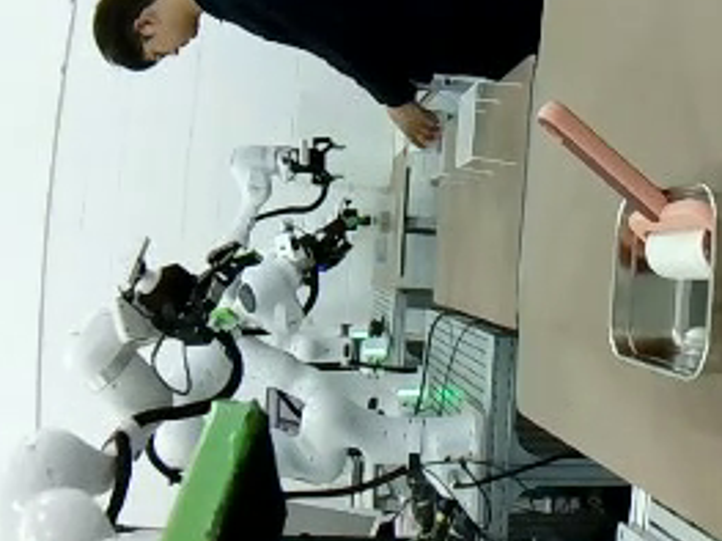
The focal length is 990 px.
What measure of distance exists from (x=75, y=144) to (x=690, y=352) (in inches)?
182.81

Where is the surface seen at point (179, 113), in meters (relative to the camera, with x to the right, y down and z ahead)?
(-0.940, -0.775, 5.023)

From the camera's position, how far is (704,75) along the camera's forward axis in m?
0.738

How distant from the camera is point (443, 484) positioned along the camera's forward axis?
2221 millimetres

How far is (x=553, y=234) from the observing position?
44.59 inches

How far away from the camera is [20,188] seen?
4936mm

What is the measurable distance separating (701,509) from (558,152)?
1.792ft

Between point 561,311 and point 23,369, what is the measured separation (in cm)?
434.6

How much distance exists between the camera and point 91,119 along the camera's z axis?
16.331ft

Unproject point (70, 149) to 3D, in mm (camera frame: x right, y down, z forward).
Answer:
(-1504, -582, 4962)

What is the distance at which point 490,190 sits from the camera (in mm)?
2187

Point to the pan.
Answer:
[695, 286]

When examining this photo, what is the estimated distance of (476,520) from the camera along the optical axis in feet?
7.145

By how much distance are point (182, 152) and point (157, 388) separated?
3.728m

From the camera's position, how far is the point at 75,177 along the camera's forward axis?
496.5cm
